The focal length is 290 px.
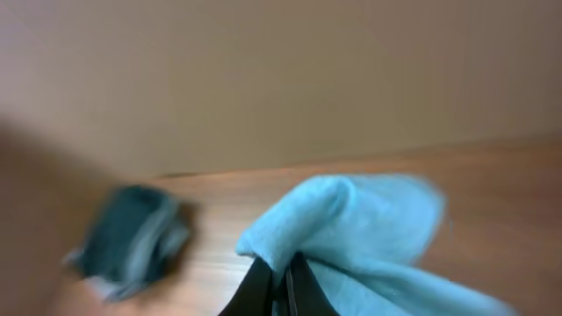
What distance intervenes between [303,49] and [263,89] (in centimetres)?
10.3

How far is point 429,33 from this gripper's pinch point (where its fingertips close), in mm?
324

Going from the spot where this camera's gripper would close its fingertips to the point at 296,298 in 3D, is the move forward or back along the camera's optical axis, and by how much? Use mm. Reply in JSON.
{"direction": "back", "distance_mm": 34}

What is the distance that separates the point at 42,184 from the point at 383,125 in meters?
1.066

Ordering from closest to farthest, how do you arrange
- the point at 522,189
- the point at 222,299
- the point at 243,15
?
the point at 243,15 → the point at 522,189 → the point at 222,299

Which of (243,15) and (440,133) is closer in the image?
(243,15)

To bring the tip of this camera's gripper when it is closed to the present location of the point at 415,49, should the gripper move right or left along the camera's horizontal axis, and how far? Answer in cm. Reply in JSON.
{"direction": "right", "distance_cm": 16.2}

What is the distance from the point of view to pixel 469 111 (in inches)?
15.79

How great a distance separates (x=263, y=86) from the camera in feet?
1.447

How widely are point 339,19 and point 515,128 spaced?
0.312m

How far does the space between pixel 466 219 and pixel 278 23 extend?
14.87 inches

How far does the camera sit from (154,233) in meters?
0.655

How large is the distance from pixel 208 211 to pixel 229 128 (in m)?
0.249

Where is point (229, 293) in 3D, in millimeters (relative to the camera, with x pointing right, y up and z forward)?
(-94, -264, 548)

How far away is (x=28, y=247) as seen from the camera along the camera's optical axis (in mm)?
873

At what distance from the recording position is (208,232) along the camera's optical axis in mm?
668

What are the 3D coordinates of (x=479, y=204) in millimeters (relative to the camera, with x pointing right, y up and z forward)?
(293, -70, 413)

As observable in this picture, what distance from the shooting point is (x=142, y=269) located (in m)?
0.624

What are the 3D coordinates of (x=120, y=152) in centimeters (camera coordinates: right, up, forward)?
(-43.6, 1.3, 78.4)

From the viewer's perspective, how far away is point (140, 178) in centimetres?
94.2

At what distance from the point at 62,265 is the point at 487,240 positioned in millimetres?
1172

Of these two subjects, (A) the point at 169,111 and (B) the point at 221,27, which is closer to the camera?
(B) the point at 221,27

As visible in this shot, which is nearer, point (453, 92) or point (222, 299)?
point (453, 92)

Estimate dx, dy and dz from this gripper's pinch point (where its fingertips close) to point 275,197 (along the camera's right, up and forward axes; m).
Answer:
(-0.006, -0.054, 0.523)

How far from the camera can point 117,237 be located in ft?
2.122

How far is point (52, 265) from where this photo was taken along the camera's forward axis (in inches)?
35.98

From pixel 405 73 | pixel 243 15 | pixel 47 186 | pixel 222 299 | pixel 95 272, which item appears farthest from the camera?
pixel 47 186
